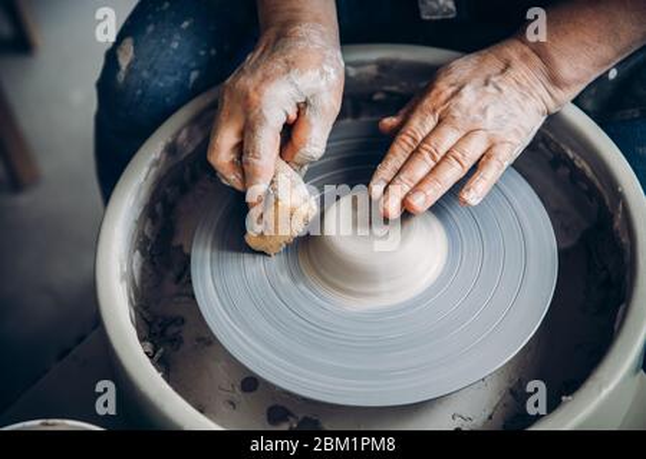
the spinning wheel disc at 389,333 measured width ... 295 millimetres.
